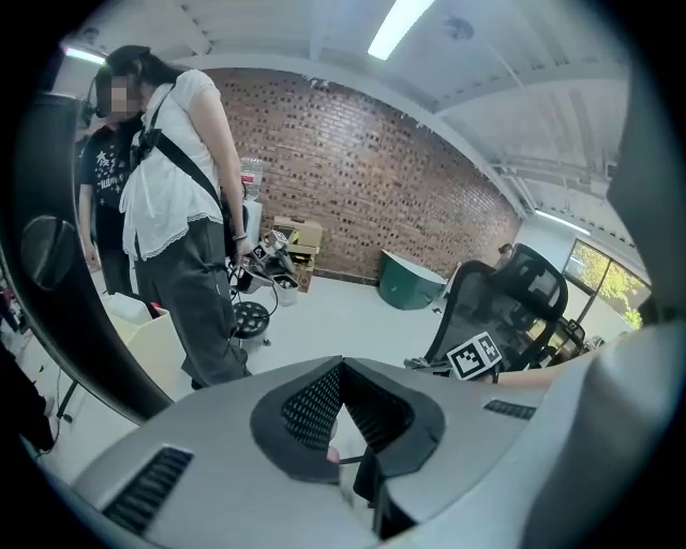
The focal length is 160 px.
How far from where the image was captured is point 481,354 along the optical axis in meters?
0.24

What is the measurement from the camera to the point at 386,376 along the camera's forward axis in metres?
0.08

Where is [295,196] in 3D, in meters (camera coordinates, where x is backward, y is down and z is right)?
(-1.622, -0.799, -0.520)

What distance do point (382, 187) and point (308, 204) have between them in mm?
883

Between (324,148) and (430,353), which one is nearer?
(430,353)

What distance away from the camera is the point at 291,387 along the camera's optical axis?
0.07 m

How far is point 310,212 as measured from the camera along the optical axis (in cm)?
173.3

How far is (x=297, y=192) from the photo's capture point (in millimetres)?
1607

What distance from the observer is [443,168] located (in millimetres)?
1770

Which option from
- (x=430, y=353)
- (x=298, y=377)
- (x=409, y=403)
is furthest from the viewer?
(x=430, y=353)

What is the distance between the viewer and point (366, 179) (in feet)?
5.53

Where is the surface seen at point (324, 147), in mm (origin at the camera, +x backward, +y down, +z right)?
(-1444, -1286, -200)

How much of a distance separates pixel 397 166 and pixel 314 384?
7.079 feet

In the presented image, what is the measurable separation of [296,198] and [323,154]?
0.55 meters

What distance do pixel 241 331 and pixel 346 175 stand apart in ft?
5.79

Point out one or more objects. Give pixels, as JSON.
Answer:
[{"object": "chair", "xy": [505, 305]}]

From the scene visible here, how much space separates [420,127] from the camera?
149.0 cm
